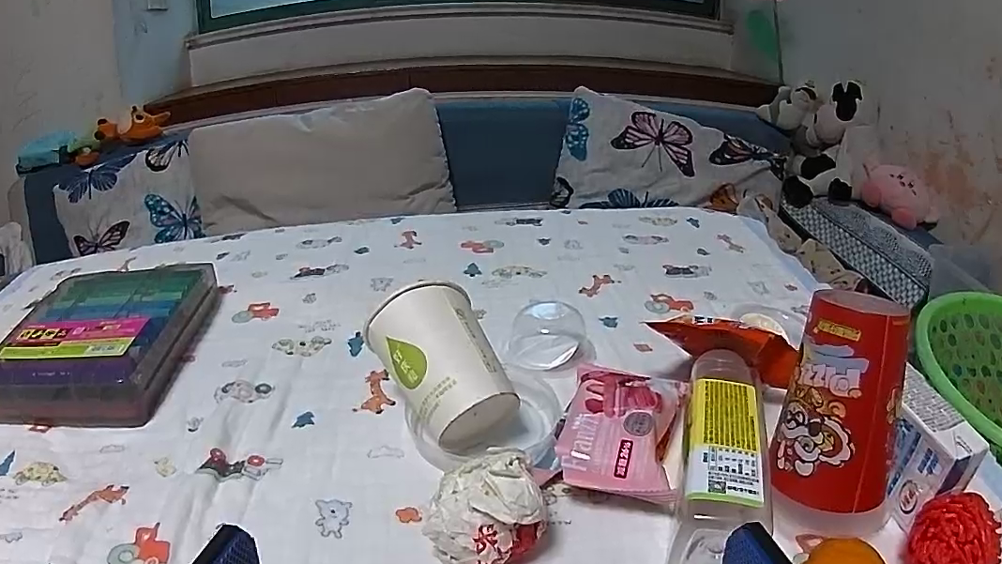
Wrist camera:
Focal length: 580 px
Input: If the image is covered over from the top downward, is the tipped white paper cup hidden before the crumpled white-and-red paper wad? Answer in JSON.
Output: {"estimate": "yes"}
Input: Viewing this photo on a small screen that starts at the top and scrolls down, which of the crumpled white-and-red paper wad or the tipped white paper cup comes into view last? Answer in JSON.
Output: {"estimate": "the crumpled white-and-red paper wad"}
